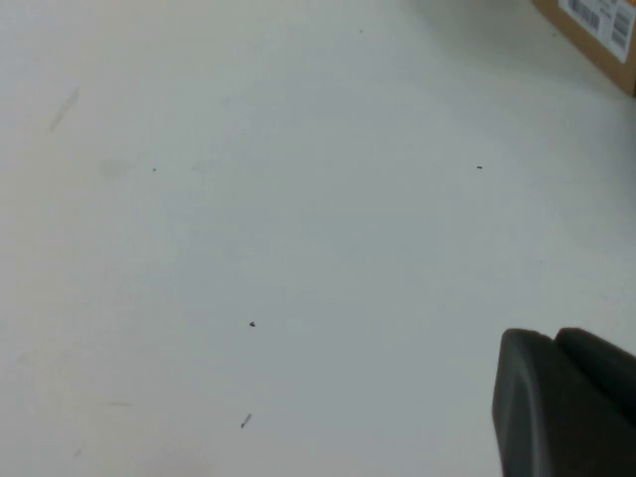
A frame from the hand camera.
Any idea how far the spot at (330, 170) is from the spot at (158, 283), in cm?
Answer: ~11.0 cm
Camera distance of the spot at (330, 170), in cm?
Answer: ~32.7 cm
Please compute the straight-line distance between the spot at (493, 363) and the spot at (589, 308). (in cm)
Answer: ~5.1 cm
Length of the straight line joining the spot at (22, 257) and the spot at (47, 202), in cm?
Answer: ~4.0 cm
Could you estimate how far the spot at (47, 202) is from the camera, in cm?
Answer: ~32.7 cm
